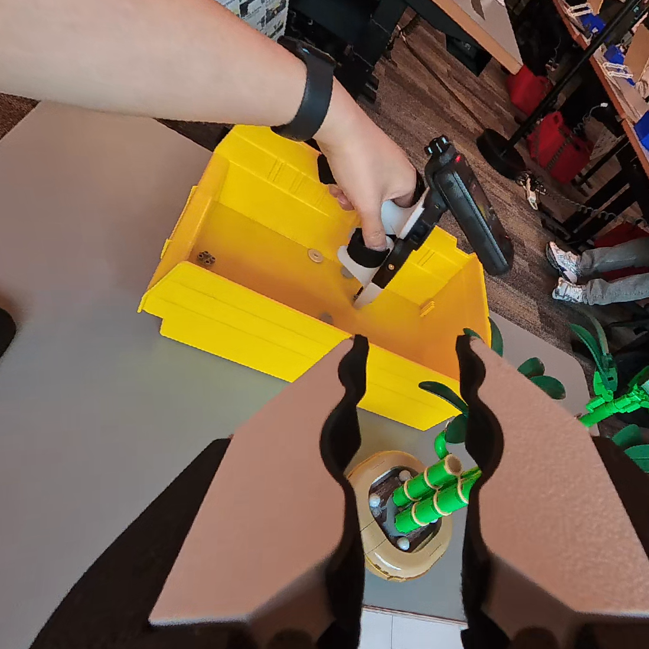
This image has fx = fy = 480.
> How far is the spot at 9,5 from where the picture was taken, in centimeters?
27.3 centimeters, roughly.
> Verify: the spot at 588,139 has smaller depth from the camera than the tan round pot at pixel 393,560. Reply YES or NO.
NO.
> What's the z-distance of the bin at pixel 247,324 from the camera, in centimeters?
I'd say 38.3 centimeters.
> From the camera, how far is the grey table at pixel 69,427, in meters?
Depth: 0.348 meters.
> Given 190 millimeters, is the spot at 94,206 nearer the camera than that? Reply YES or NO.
NO.
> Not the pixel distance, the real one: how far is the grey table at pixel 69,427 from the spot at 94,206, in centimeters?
20.7 centimeters
